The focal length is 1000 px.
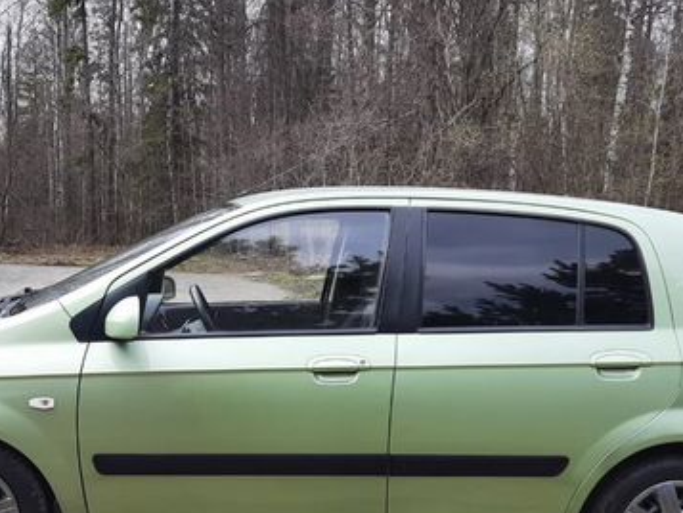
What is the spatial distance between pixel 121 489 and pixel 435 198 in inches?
72.7

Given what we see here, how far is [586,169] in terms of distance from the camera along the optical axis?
2698 cm

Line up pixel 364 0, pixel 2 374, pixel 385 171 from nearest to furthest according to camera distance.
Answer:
pixel 2 374
pixel 385 171
pixel 364 0

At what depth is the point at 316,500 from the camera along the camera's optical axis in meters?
4.11

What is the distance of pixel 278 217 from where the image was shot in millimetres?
4343

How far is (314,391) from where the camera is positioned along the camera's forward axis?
13.3ft

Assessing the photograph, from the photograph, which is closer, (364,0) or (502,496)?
(502,496)

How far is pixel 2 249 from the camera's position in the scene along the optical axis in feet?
123

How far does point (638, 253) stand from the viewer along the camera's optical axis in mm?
4458

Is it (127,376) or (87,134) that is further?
(87,134)

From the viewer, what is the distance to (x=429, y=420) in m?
4.11

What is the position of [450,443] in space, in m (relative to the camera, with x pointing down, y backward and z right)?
(0.77, -4.13, 0.45)

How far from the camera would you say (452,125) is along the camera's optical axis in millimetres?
24555

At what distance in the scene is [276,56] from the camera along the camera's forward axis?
34782 mm

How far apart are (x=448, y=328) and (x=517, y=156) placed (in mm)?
22074

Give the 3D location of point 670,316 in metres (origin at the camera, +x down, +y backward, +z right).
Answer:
(0.26, -4.36, 1.38)

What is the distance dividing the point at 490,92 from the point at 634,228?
22.6 metres

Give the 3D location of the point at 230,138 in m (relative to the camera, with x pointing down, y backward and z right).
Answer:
(-4.03, -34.84, -3.86)

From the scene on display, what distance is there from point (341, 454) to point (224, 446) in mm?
482

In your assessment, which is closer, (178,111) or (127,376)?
(127,376)

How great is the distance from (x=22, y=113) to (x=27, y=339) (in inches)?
1737

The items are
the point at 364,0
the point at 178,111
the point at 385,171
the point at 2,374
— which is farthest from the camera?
the point at 178,111

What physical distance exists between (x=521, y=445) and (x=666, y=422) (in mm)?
605
